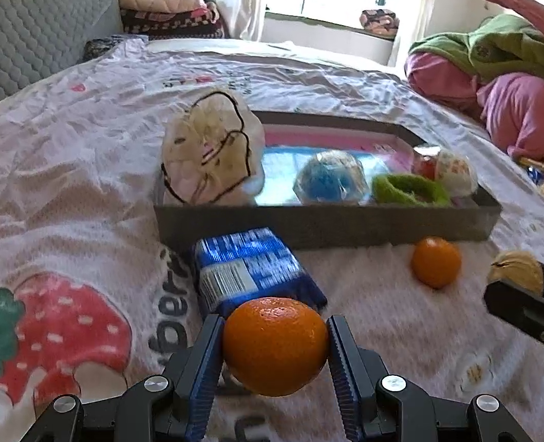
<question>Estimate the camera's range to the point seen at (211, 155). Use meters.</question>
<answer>around 0.241 m</answer>
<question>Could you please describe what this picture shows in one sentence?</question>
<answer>A black gripper is at a round orange object on a patterned cloth, with a blue and white item and an open dark box of assorted things behind it.</answer>
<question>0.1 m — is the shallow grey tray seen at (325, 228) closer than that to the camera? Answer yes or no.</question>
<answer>no</answer>
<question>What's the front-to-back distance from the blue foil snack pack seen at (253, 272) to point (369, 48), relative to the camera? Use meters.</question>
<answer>around 2.512 m</answer>
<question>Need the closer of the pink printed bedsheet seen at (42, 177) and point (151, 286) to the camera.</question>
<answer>point (151, 286)</answer>
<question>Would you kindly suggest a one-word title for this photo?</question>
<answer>Gripper</answer>
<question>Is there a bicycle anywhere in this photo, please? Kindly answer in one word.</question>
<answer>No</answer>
